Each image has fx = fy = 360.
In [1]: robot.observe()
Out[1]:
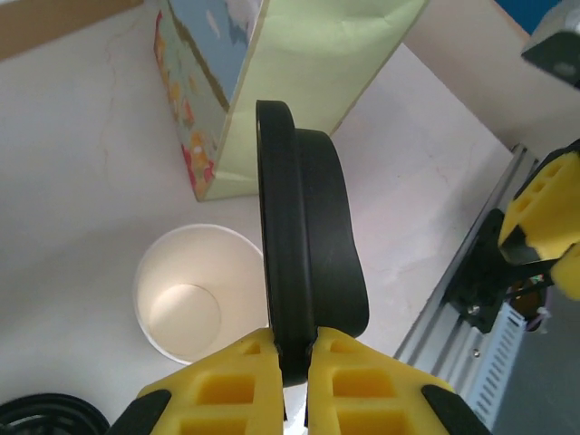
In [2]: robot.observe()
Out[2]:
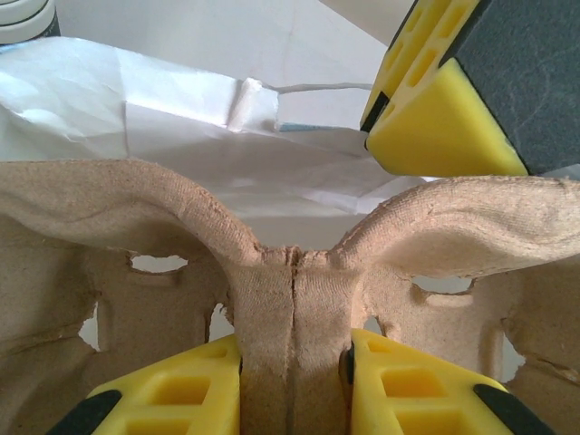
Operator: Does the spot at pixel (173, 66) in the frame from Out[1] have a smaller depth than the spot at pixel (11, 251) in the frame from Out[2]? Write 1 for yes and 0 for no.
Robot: 0
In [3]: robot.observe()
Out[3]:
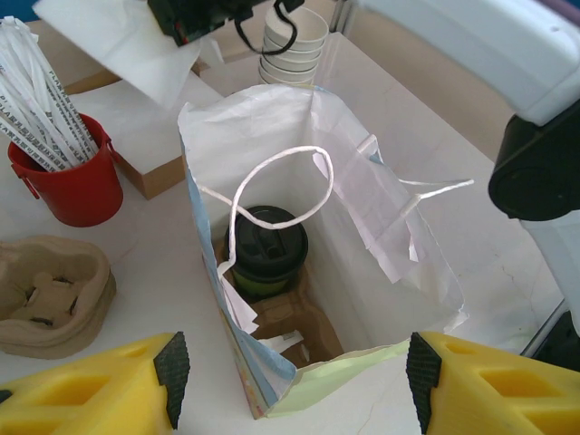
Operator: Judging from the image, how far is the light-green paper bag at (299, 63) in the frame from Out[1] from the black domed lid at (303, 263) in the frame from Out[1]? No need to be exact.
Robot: approximately 18 cm
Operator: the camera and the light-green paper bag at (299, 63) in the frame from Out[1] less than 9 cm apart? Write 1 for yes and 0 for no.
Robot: 0
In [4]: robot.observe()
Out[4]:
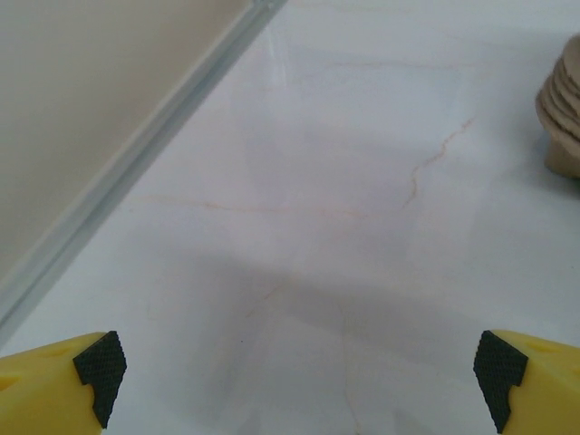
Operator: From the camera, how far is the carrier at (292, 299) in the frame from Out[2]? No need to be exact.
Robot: approximately 7 cm
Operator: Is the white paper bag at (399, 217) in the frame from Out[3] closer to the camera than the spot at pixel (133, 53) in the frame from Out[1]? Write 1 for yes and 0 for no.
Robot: 1
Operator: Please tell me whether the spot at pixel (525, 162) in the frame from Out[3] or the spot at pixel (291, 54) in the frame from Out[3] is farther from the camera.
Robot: the spot at pixel (291, 54) in the frame from Out[3]
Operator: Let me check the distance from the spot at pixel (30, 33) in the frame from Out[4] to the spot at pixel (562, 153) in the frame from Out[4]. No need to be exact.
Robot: approximately 35 cm
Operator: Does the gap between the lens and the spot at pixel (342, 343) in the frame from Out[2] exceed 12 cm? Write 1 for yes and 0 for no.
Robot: 0
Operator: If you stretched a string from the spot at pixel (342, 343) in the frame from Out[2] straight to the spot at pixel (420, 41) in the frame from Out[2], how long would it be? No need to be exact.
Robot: approximately 9 cm
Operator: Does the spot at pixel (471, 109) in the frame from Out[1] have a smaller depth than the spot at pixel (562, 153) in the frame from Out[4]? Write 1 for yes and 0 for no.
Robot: 0
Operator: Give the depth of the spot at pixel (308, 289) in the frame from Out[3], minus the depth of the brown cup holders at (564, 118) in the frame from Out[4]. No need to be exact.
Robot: 26 cm
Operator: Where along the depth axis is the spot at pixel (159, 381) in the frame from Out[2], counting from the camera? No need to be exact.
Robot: approximately 7 cm
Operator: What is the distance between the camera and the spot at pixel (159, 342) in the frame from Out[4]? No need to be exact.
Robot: approximately 19 cm
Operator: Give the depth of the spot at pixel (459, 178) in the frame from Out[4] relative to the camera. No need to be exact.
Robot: approximately 22 cm
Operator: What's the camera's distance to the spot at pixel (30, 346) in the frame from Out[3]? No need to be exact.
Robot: approximately 32 cm
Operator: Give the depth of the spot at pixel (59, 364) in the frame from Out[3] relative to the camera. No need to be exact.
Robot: approximately 38 cm
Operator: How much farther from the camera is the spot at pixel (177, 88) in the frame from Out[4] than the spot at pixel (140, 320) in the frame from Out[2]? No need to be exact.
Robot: 26 cm
